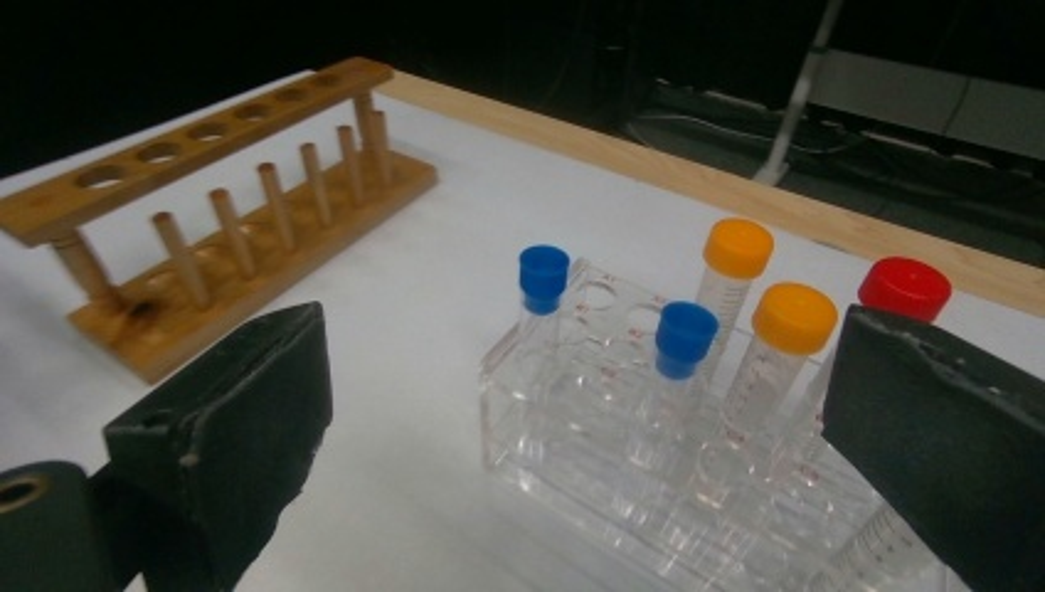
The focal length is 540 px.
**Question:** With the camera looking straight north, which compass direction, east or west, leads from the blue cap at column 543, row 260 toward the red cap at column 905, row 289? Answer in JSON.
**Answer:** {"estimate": "east"}

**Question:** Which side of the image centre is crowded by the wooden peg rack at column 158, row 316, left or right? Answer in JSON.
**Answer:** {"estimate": "left"}

